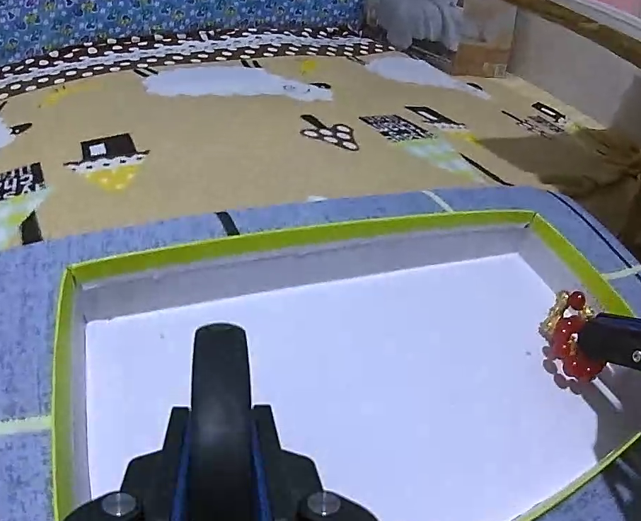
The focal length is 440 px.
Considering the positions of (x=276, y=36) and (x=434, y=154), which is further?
(x=276, y=36)

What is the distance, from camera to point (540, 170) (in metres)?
0.61

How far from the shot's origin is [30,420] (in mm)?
137

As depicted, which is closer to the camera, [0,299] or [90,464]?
[90,464]

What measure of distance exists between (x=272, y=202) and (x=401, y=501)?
323 mm

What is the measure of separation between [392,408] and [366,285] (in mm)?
75

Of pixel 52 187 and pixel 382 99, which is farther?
pixel 382 99

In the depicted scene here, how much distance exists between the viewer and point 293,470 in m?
0.08

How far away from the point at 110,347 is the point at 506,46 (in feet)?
4.62

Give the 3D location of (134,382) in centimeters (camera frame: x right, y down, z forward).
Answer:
(-7.6, 5.0, 16.2)

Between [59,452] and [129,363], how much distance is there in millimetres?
67

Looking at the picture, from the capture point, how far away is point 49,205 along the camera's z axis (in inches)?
14.43

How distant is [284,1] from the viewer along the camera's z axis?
116.3cm

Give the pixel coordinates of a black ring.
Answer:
(221, 387)

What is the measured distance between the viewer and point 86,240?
22.9 centimetres

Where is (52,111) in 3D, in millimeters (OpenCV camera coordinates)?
(-431, -267, 603)

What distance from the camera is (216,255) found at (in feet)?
0.64

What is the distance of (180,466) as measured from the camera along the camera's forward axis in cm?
8.0
